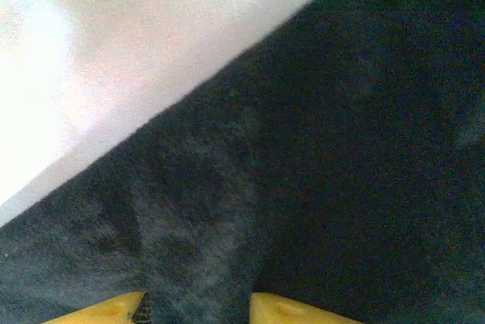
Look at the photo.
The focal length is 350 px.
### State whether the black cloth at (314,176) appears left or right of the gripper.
right

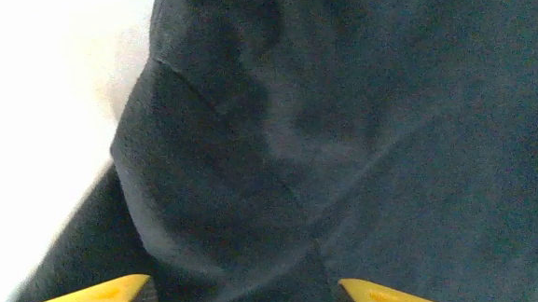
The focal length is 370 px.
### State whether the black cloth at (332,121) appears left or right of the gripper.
right

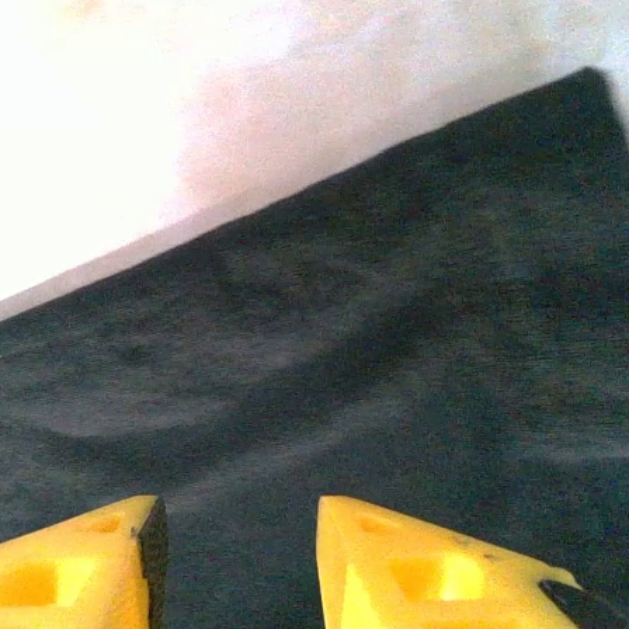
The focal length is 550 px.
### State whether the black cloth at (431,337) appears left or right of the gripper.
right

